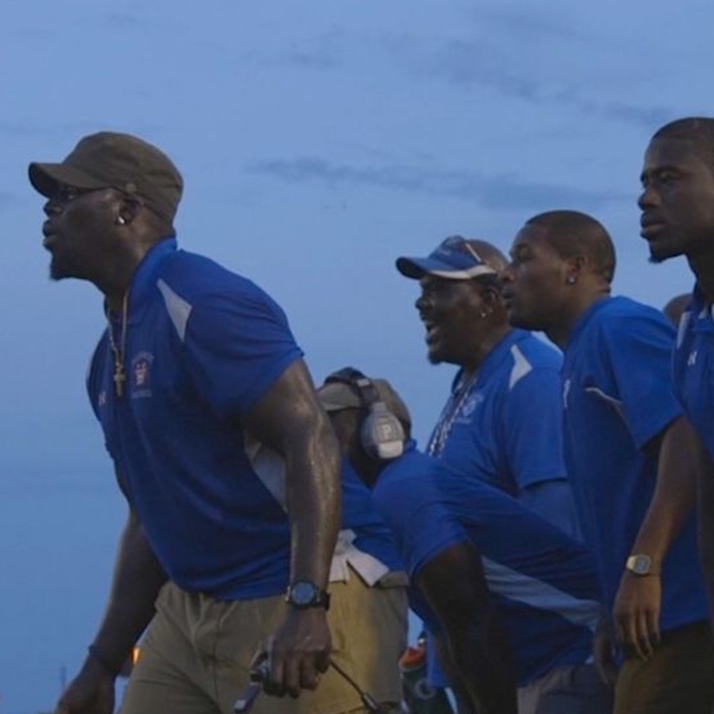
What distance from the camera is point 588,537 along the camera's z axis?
12.6 metres

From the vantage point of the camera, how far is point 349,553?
38.4 ft

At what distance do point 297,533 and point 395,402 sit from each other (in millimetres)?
3062

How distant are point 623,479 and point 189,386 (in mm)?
1919

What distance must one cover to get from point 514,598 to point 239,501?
269 centimetres

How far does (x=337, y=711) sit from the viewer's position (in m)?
11.1

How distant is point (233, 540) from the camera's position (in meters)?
11.1

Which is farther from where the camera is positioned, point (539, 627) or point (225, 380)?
point (539, 627)

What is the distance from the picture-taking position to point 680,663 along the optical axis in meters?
12.1

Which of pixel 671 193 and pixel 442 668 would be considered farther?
pixel 442 668

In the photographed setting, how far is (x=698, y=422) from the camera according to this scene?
34.3 feet

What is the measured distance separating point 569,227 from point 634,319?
4.08ft

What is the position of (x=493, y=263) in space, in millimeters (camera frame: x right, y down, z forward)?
(469, -323, 15405)

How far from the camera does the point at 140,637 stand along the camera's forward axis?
40.3 feet

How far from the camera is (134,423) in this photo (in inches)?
442

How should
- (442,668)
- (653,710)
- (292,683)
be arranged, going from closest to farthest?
1. (292,683)
2. (653,710)
3. (442,668)

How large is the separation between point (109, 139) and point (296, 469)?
147cm

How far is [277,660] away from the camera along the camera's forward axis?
33.0 ft

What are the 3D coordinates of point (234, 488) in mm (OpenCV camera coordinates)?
(-301, 323, 11027)

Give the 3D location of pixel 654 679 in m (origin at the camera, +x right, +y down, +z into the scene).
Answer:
(0.80, 0.87, 12.05)

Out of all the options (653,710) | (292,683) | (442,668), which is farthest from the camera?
(442,668)

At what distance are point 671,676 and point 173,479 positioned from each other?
66.9 inches

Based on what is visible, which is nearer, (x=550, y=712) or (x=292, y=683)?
(x=292, y=683)
